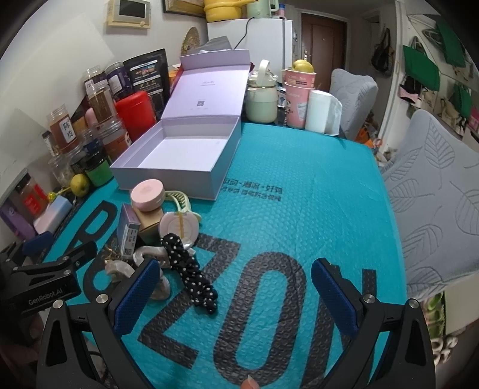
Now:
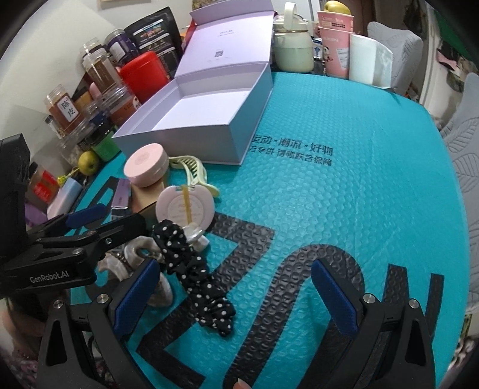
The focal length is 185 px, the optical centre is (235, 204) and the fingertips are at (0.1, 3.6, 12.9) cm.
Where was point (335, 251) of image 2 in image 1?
[282, 256]
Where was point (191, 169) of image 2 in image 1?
[179, 201]
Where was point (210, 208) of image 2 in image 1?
[196, 229]
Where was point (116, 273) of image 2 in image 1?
[126, 273]
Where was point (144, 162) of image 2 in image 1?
[148, 193]
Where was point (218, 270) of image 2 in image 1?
[203, 270]
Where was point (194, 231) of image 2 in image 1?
[187, 243]
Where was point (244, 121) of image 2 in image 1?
[219, 168]
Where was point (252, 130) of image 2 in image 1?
[224, 174]
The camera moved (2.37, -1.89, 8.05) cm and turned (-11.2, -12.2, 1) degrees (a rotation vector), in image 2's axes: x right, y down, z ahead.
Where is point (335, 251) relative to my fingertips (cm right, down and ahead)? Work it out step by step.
In image 1: (282, 256)
Lens distortion: too large to triangulate
Estimated depth: about 13.9 cm
Right of the camera: about 8.6 cm
Down from the camera: about 4.1 cm
From the fingertips = (right, down, depth) - fingertips = (8.6, 4.1, 13.9) - (0.1, 3.6, 12.9) = (8.5, 0.5, 1.0) cm
Between the fingers? no
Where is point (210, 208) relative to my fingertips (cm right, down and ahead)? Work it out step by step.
In image 1: (196, 229)
Lens distortion: small
Corrected for the turn = (196, 229) rotated by (11.2, 12.2, -1) degrees = (236, 193)
Disparity in x = 236 - 210 = 26 px
Pixels from centre = 236 - 235 = 1 px
Depth = (focal length * move right - pixels from centre * move ahead) / disparity = (185 * 2.37 - 1 * 8.05) / 26 = (438.45 - 8.05) / 26 = 430.4 / 26 = 16.6 cm
Right of the camera = (x - centre x) * depth / focal length = (210 - 235) * 16.6 / 185 = -2.2 cm
Down from the camera = (y - centre y) * depth / focal length = (208 - 204) * 16.6 / 185 = 0.4 cm
From the fingertips = (right, down, depth) - fingertips = (-2.2, 0.4, 16.6) - (0.1, 3.6, 12.9) = (-2.3, -3.2, 3.7) cm
Between the fingers? no
